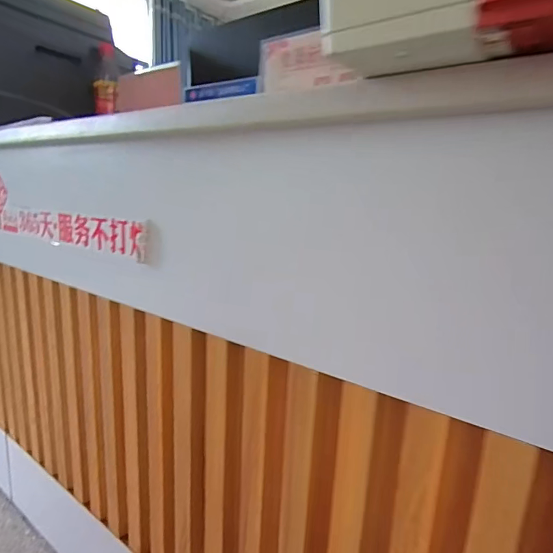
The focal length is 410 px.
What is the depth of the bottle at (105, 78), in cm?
98.8
